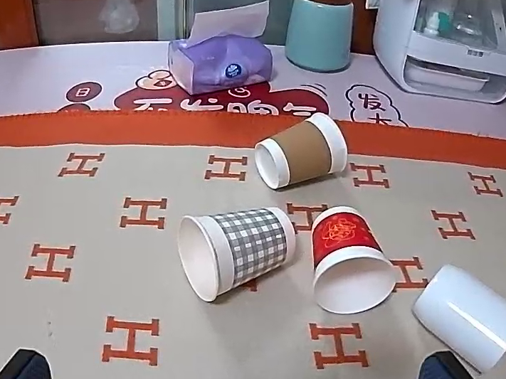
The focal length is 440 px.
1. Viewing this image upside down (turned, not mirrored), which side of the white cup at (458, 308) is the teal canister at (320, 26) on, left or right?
right
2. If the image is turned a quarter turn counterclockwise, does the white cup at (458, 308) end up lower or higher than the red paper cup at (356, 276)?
higher
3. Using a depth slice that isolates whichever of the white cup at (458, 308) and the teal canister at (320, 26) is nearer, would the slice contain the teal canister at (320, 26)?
no
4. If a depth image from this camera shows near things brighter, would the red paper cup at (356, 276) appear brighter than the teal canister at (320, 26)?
yes
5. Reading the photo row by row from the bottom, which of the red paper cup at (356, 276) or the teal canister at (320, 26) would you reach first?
the red paper cup
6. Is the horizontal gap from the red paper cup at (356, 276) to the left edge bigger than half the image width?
yes
